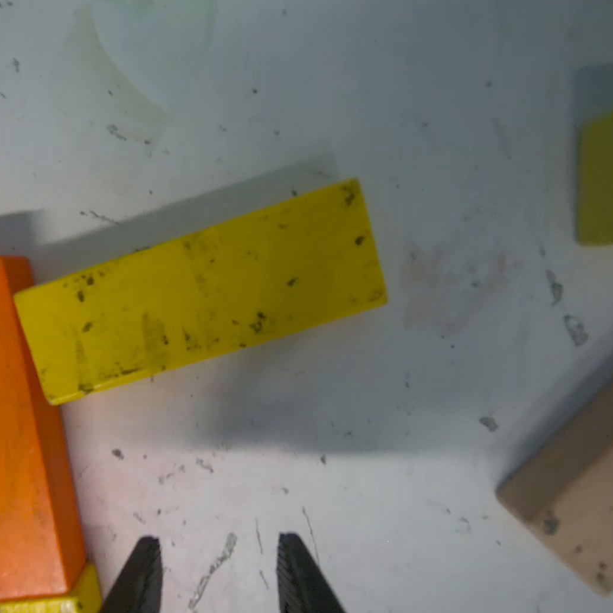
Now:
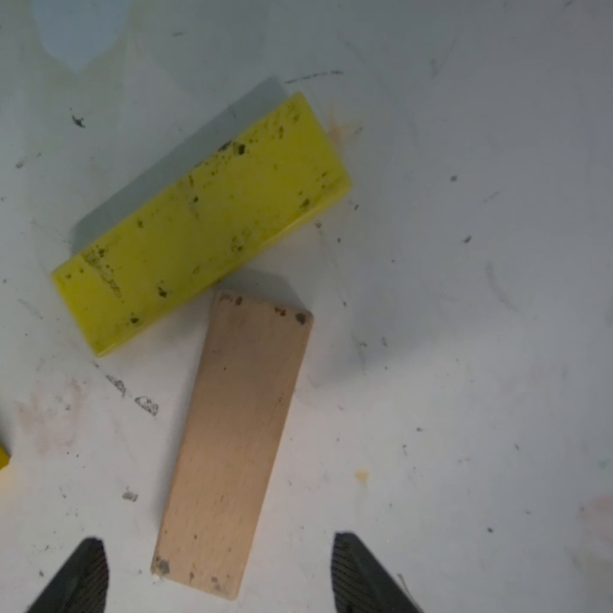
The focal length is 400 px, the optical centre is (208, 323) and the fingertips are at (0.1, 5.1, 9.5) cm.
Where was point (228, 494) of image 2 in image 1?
out of view
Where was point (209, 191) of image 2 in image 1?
out of view
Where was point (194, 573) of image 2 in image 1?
[583, 548]
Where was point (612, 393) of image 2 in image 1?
out of view
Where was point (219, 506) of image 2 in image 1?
out of view
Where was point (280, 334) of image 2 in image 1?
out of view
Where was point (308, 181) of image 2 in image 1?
out of view
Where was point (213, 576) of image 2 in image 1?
[604, 561]
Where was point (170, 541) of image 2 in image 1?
[577, 500]
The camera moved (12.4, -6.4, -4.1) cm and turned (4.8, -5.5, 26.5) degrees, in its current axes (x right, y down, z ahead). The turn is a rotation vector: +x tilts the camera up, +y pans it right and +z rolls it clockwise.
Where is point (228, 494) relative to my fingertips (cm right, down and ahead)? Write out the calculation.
Match in image 1: out of view, so can't triangulate
Depth ≈ 12.6 cm
Right of the camera ≈ 0.6 cm
Down from the camera ≈ 5.0 cm
Offset = (right, down, depth) - fingertips = (0.6, 5.0, 12.6) - (0.1, 5.1, 9.5) = (0.5, -0.1, 3.1) cm
Between the fingers? no
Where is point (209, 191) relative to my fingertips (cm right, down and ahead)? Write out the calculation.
Match in image 1: out of view, so can't triangulate
Depth ≈ 11.9 cm
Right of the camera ≈ 0.0 cm
Down from the camera ≈ -3.7 cm
Offset = (right, down, depth) - fingertips = (0.0, -3.7, 11.9) - (0.1, 5.1, 9.5) = (-0.1, -8.8, 2.4) cm
Between the fingers? no
